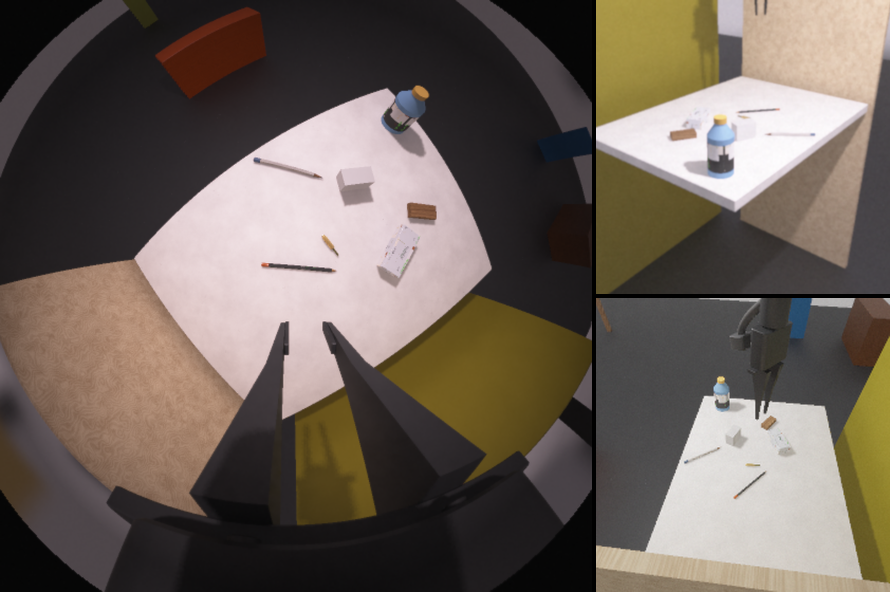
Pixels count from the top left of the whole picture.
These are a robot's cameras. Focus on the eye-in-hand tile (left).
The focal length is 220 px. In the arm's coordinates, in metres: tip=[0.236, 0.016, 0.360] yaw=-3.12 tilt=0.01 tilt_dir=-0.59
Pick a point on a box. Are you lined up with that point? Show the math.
Box: pixel (398, 250)
Spot straight below the gripper: (297, 273)
Gap right in the image ≈ 0.199 m
Gap up in the image ≈ 0.053 m
Image right, in the arm's axes = (cos(yaw), sin(yaw)) = (cos(-3.12), sin(-3.12)) = (-1.000, -0.022)
Image up, in the arm's axes = (-sin(yaw), cos(yaw)) = (0.022, -1.000)
Move = gap right * image right + gap up * image up = 0.199 * (-1.000, -0.022) + 0.053 * (0.022, -1.000) = (-0.198, -0.057) m
Goal = tip + move = (0.236, 0.016) + (-0.198, -0.057) = (0.038, -0.041) m
Length of the move = sqrt((-0.198)^2 + (-0.057)^2) = 0.206 m
Lined up (within 0.02 m)? 0.206 >= 0.02, so no
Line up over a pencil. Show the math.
Pencil: pixel (297, 267)
Spot straight below the gripper: (297, 273)
Gap right in the image ≈ 0.000 m
Gap up in the image ≈ 0.014 m
Image right, in the arm's axes = (cos(yaw), sin(yaw)) = (cos(-3.12), sin(-3.12)) = (-1.000, -0.022)
Image up, in the arm's axes = (-sin(yaw), cos(yaw)) = (0.022, -1.000)
Move = gap right * image right + gap up * image up = 0.000 * (-1.000, -0.022) + 0.014 * (0.022, -1.000) = (0.000, -0.014) m
Goal = tip + move = (0.236, 0.016) + (0.000, -0.014) = (0.236, 0.002) m
Length of the move = sqrt(0.000^2 + (-0.014)^2) = 0.014 m
Lined up to begin with (within 0.02 m)? 0.014 < 0.02, so yes
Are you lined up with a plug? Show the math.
Plug: pixel (329, 243)
Spot straight below the gripper: (297, 273)
Gap right in the image ≈ 0.061 m
Gap up in the image ≈ 0.060 m
Image right, in the arm's axes = (cos(yaw), sin(yaw)) = (cos(-3.12), sin(-3.12)) = (-1.000, -0.022)
Image up, in the arm's axes = (-sin(yaw), cos(yaw)) = (0.022, -1.000)
Move = gap right * image right + gap up * image up = 0.061 * (-1.000, -0.022) + 0.060 * (0.022, -1.000) = (-0.060, -0.061) m
Goal = tip + move = (0.236, 0.016) + (-0.060, -0.061) = (0.176, -0.045) m
Length of the move = sqrt((-0.060)^2 + (-0.061)^2) = 0.086 m
Lined up (within 0.02 m)? 0.086 >= 0.02, so no
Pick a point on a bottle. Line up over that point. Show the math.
Bottle: pixel (404, 110)
Spot straight below the gripper: (297, 273)
Gap right in the image ≈ 0.201 m
Gap up in the image ≈ 0.335 m
Image right, in the arm's axes = (cos(yaw), sin(yaw)) = (cos(-3.12), sin(-3.12)) = (-1.000, -0.022)
Image up, in the arm's axes = (-sin(yaw), cos(yaw)) = (0.022, -1.000)
Move = gap right * image right + gap up * image up = 0.201 * (-1.000, -0.022) + 0.335 * (0.022, -1.000) = (-0.194, -0.339) m
Goal = tip + move = (0.236, 0.016) + (-0.194, -0.339) = (0.042, -0.323) m
Length of the move = sqrt((-0.194)^2 + (-0.339)^2) = 0.391 m
Lined up to begin with (within 0.02 m)? 0.391 >= 0.02, so no
